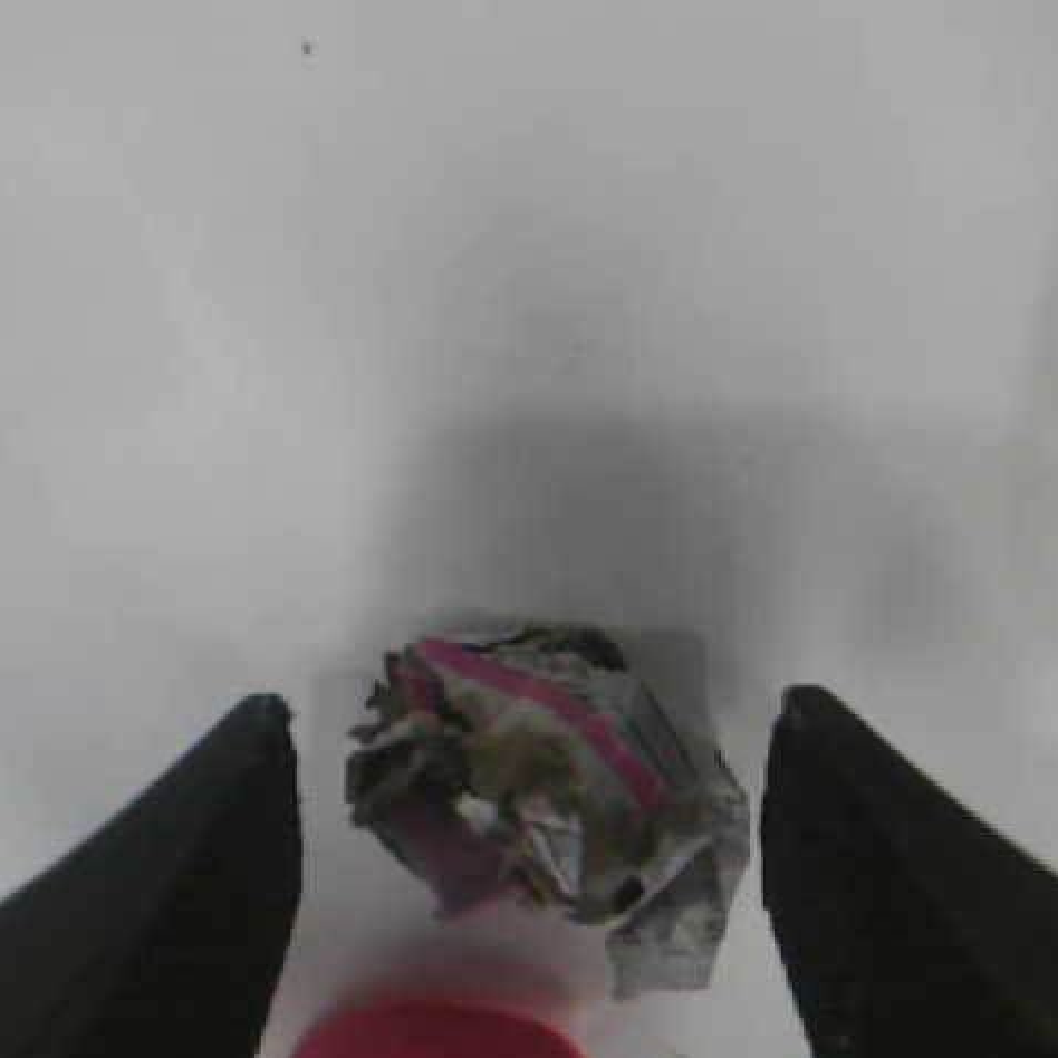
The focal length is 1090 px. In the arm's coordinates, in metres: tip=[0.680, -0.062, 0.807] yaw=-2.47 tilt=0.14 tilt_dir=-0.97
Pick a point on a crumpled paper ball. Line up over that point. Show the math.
Crumpled paper ball: at (545, 793)
Where the gripper would land: (527, 723)
Offset right in the picture: about 0.001 m
Offset up in the picture: about 0.002 m
Picture right, in the arm's axes = (cos(yaw), sin(yaw)) = (cos(-2.47), sin(-2.47)) = (-0.783, -0.622)
Picture up, in the arm's axes = (-sin(yaw), cos(yaw)) = (0.622, -0.783)
Move = offset right * picture right + offset up * picture up = 0.001 * (-0.783, -0.622) + 0.002 * (0.622, -0.783) = (0.000, -0.002) m
New position = tip + move = (0.680, -0.062) + (0.000, -0.002) = (0.680, -0.064) m
Length of the move = sqrt(0.000^2 + (-0.002)^2) = 0.002 m
Lined up to begin with (within 0.02 m)? 0.002 < 0.02, so yes
